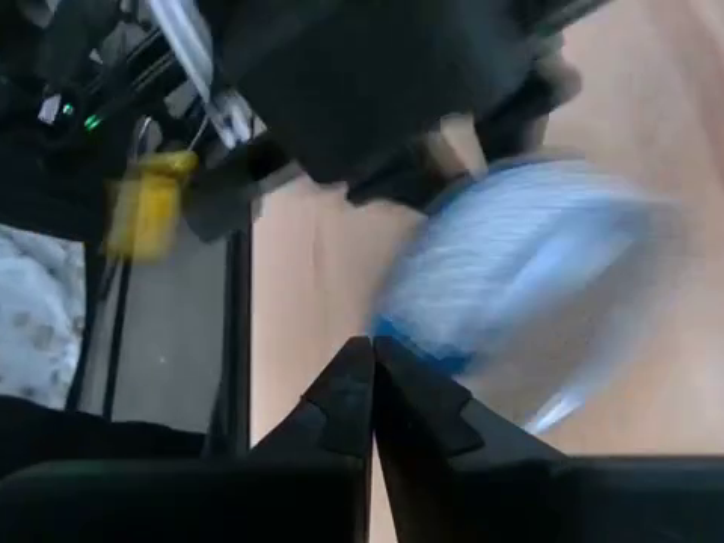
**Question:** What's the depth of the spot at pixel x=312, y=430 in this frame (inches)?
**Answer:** around 2.5 inches

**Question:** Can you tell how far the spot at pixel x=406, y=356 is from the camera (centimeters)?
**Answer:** around 9.3 centimeters

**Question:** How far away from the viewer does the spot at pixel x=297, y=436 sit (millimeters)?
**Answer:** around 63 millimeters

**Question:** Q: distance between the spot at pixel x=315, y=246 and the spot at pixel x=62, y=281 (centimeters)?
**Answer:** around 206.2 centimeters

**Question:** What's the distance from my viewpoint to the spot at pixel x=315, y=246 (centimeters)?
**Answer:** around 25.7 centimeters

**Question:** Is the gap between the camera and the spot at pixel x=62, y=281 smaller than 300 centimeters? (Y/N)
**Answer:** Y

